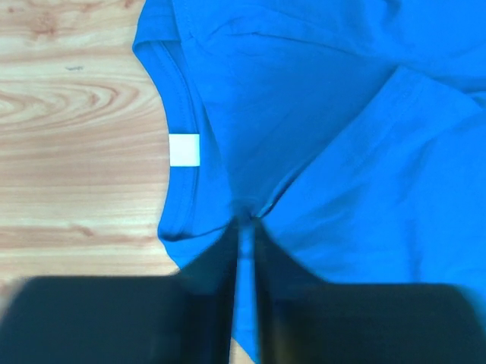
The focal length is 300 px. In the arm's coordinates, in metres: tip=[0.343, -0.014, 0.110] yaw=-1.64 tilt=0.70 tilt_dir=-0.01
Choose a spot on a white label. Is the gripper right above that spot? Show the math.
White label: pixel (184, 155)
Where the gripper would land: (252, 191)
Error right in the image ≈ -0.054 m
Error up in the image ≈ 0.029 m
Image right, in the arm's axes = (cos(yaw), sin(yaw)) = (cos(-1.64), sin(-1.64)) = (-0.069, -0.998)
Image up, in the arm's axes = (-sin(yaw), cos(yaw)) = (0.998, -0.069)
Move = error right × image right + error up × image up = -0.054 × (-0.069, -0.998) + 0.029 × (0.998, -0.069) = (0.033, 0.052) m
New position = tip + move = (0.343, -0.014) + (0.033, 0.052) = (0.376, 0.038) m
Length of the move = √(0.033² + 0.052²) = 0.062 m
Lined up (within 0.02 m)? 0.062 ≥ 0.02, so no
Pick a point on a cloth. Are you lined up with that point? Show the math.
Cloth: pixel (336, 111)
Where the gripper would land: (252, 191)
Error right in the image ≈ 0.064 m
Error up in the image ≈ 0.063 m
Image right, in the arm's axes = (cos(yaw), sin(yaw)) = (cos(-1.64), sin(-1.64)) = (-0.069, -0.998)
Image up, in the arm's axes = (-sin(yaw), cos(yaw)) = (0.998, -0.069)
Move = error right × image right + error up × image up = 0.064 × (-0.069, -0.998) + 0.063 × (0.998, -0.069) = (0.058, -0.068) m
New position = tip + move = (0.343, -0.014) + (0.058, -0.068) = (0.401, -0.082) m
Length of the move = √(0.058² + (-0.068)²) = 0.089 m
Lined up (within 0.02 m)? 0.089 ≥ 0.02, so no
